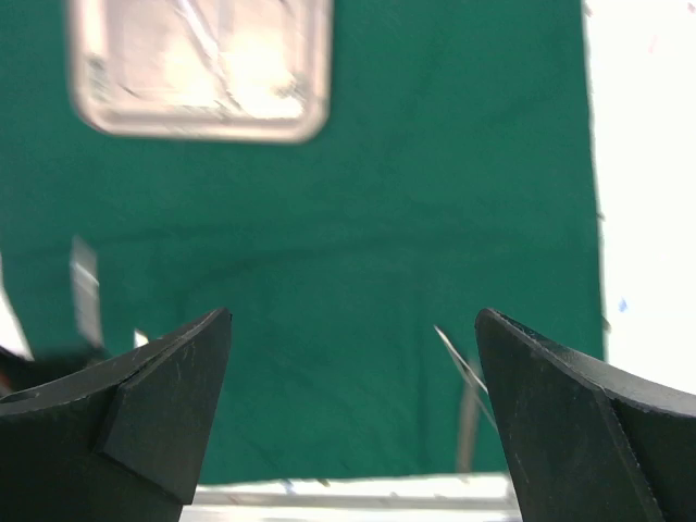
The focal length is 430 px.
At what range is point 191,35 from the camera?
38.6cm

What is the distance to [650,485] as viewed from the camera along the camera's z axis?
0.209ft

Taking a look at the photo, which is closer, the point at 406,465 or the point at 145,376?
the point at 145,376

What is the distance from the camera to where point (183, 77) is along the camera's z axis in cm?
39.4

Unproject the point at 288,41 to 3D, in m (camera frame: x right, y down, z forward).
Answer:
(-0.060, -0.199, 0.374)

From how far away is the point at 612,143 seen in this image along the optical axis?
1.147ft

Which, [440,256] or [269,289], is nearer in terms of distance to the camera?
[440,256]

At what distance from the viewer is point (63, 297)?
461mm

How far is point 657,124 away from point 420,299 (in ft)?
0.792

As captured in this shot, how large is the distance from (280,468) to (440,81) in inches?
16.33

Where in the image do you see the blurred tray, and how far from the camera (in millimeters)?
(201, 65), 390 millimeters

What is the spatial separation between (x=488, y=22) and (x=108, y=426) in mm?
386

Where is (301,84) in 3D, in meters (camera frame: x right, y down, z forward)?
(-0.049, -0.163, 0.378)

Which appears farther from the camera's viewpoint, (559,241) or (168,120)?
(168,120)

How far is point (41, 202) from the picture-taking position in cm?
44.3

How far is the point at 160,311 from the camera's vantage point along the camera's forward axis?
44.4 cm

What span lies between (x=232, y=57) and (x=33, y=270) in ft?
1.042

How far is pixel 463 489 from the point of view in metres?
0.430
